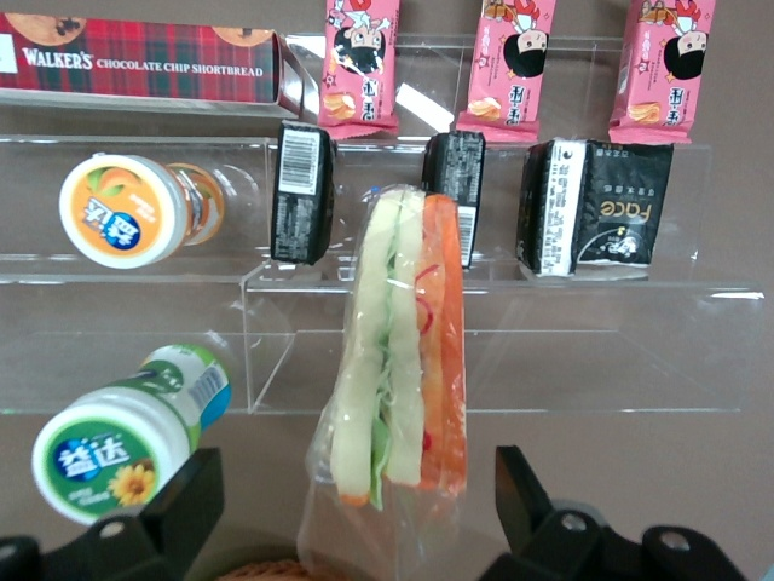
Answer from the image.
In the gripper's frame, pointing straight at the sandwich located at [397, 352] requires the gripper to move up.
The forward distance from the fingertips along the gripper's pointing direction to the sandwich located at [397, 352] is 0.037 m.
